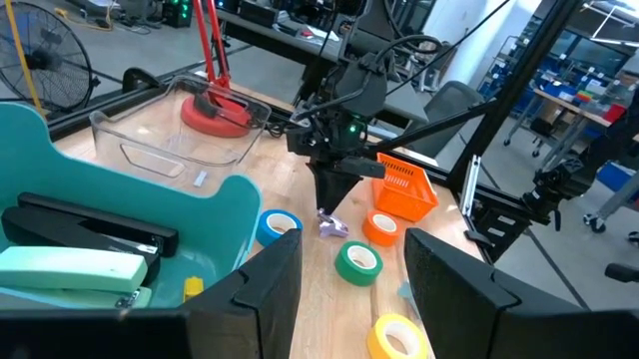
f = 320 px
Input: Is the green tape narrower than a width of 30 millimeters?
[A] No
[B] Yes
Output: A
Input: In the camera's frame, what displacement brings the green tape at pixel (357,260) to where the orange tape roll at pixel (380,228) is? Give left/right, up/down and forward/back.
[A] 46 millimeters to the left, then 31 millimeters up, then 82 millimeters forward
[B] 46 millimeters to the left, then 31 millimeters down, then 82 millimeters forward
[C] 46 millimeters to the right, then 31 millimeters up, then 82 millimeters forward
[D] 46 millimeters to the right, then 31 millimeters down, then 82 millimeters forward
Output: C
